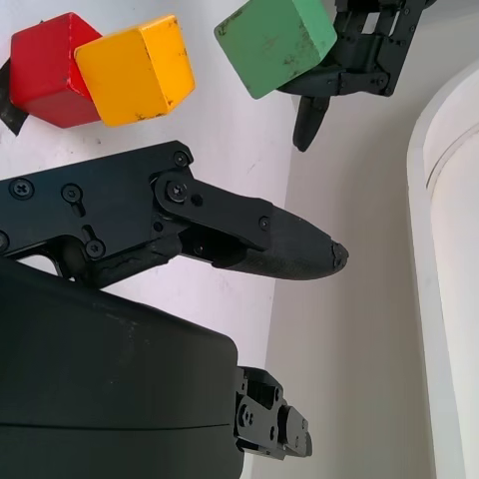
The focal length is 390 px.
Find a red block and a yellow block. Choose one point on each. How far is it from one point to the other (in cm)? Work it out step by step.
Red block: at (49, 89), depth ≈ 22.8 cm
Yellow block: at (135, 70), depth ≈ 21.8 cm
Offset across the image ≈ 5.2 cm
Depth offset = 22.8 - 21.8 = 1.0 cm
Straight-line distance = √(offset across the image² + depth offset²) = √(5.2² + 1.0²) = 5.3 cm
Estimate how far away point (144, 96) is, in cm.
22.6
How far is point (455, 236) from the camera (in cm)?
71.7
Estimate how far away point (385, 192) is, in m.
0.823
